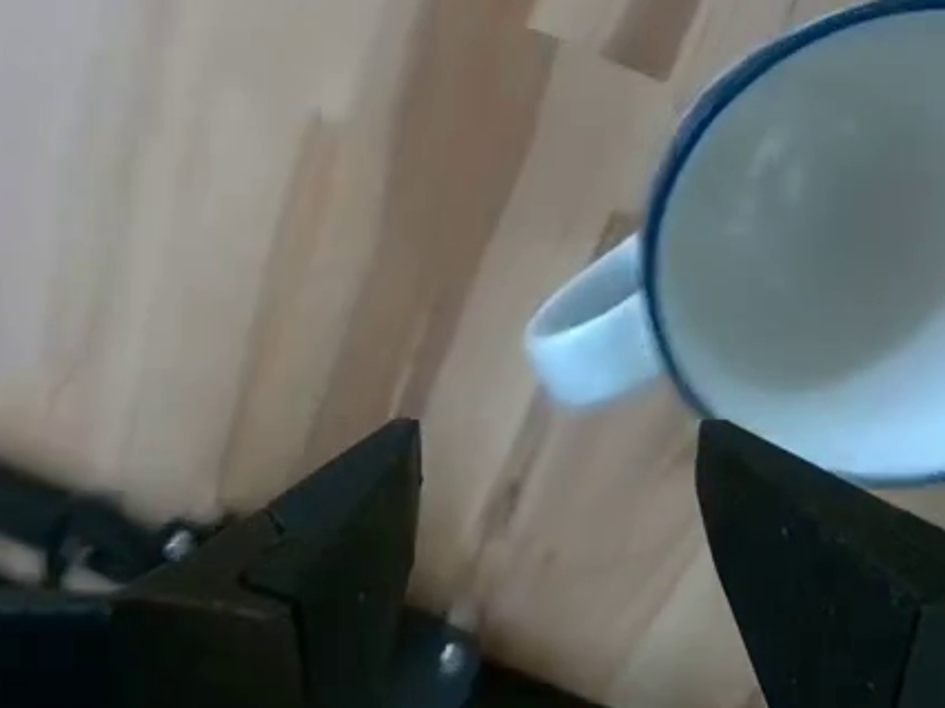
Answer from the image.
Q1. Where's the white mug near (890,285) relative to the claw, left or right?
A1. In this image, the white mug near (890,285) sits on the gripper's right.

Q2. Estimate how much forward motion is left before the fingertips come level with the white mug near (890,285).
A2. Moving straight along its axis, the tool tip reaches the level of the white mug near (890,285) after 29 mm.

